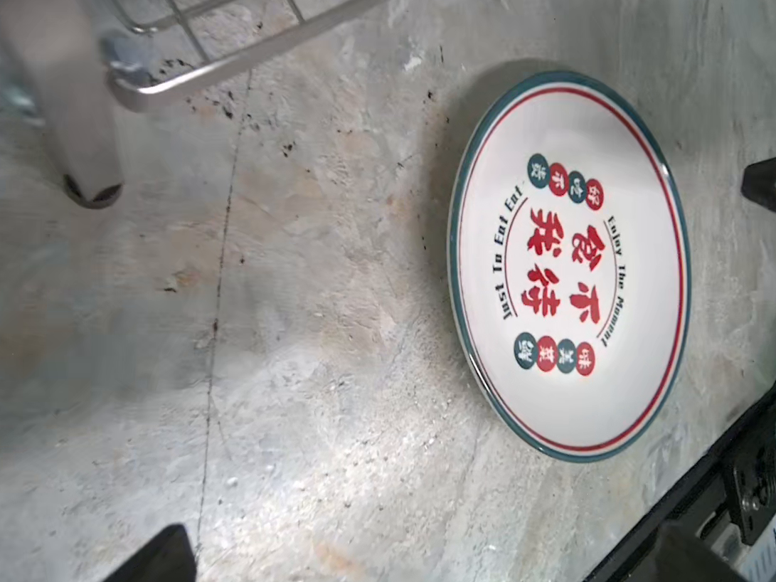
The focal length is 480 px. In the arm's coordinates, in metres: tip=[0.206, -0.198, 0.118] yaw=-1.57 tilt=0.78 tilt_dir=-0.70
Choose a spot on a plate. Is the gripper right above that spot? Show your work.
Plate: at (566, 270)
Spot straight below the gripper: (264, 438)
Gap right in the picture: about 0.175 m
Gap up in the picture: about 0.070 m
Picture right, in the arm's axes = (cos(yaw), sin(yaw)) = (cos(-1.57), sin(-1.57)) = (0.001, -1.000)
Picture up, in the arm's axes = (-sin(yaw), cos(yaw)) = (1.000, 0.001)
Move = gap right * picture right + gap up * picture up = 0.175 * (0.001, -1.000) + 0.070 * (1.000, 0.001) = (0.070, -0.175) m
Target = tip + move = (0.206, -0.198) + (0.070, -0.175) = (0.276, -0.373) m
Length of the move = sqrt(0.070^2 + (-0.175)^2) = 0.188 m
Lined up (within 0.02 m)? 0.188 >= 0.02, so no
